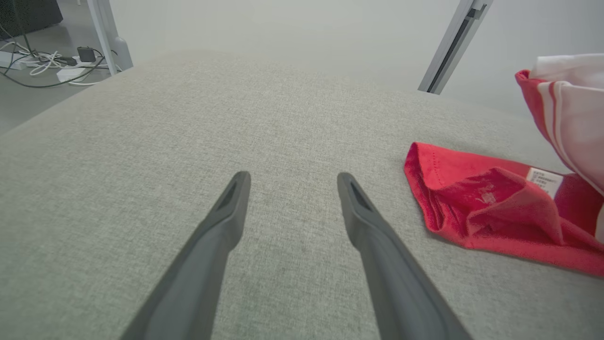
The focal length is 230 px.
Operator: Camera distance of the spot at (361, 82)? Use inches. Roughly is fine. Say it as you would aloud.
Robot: fifteen inches
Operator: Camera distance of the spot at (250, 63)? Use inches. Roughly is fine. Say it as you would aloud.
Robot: fifteen inches
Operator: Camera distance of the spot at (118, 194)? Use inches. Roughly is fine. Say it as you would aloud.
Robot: six inches
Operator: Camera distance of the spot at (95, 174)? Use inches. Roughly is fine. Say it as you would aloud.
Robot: seven inches
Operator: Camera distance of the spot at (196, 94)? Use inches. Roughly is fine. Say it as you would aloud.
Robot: eleven inches
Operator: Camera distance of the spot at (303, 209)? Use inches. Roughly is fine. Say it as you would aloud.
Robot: seven inches
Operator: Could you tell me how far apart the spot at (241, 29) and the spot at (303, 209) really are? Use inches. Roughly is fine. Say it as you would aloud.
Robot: twenty-seven inches
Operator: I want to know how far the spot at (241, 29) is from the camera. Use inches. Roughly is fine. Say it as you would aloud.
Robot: twenty-seven inches
